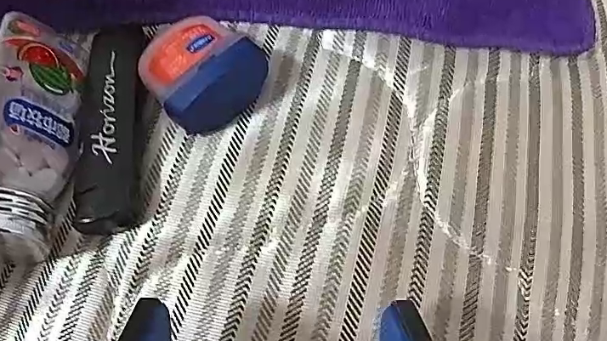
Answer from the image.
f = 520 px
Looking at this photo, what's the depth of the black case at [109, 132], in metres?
0.162 metres
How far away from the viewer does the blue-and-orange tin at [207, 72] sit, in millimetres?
157 millimetres
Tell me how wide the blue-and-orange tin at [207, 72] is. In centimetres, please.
4.1 centimetres
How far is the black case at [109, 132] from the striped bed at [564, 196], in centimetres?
14.5 centimetres
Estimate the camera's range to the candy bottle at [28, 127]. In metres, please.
0.148 metres
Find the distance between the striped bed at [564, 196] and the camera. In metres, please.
0.144 metres
